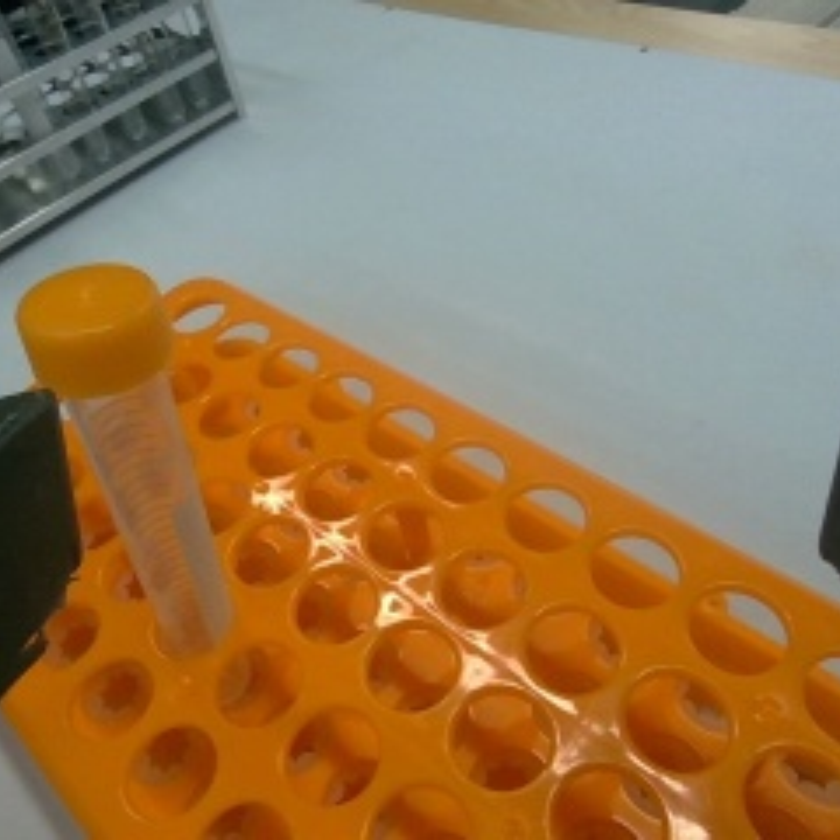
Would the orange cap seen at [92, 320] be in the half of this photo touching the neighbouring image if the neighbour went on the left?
yes
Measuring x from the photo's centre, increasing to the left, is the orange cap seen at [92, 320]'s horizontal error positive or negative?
positive
